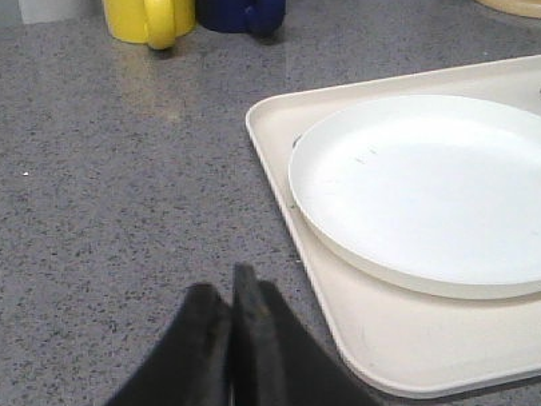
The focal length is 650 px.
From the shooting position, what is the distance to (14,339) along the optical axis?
1.060ft

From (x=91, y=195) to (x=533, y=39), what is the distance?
397mm

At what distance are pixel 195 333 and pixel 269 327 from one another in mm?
11

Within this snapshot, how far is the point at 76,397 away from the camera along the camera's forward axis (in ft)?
0.97

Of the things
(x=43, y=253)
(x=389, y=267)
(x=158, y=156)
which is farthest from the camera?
(x=158, y=156)

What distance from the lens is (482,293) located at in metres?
0.33

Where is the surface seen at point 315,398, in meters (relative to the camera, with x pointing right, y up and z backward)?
(0.005, -0.023, -0.080)

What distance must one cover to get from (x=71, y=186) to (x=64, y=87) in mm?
148

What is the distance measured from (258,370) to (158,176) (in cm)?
35.0

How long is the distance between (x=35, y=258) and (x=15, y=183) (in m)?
0.08

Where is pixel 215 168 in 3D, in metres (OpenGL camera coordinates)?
(-0.037, 0.023, -0.435)

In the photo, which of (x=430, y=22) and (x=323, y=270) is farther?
(x=430, y=22)

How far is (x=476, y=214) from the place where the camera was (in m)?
0.39

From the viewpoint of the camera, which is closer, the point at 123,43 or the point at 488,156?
the point at 488,156

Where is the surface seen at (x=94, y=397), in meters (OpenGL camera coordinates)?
(-0.079, -0.087, -0.295)

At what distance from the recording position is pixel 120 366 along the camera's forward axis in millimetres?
309

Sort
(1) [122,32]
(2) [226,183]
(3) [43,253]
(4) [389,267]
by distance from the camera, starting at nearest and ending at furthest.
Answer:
(4) [389,267], (3) [43,253], (2) [226,183], (1) [122,32]

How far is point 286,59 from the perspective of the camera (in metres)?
0.56

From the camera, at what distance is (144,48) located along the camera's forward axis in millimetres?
592

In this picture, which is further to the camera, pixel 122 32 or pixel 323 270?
pixel 122 32

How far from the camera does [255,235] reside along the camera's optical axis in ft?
1.25

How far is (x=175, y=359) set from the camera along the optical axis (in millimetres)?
91

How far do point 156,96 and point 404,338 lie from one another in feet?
0.96
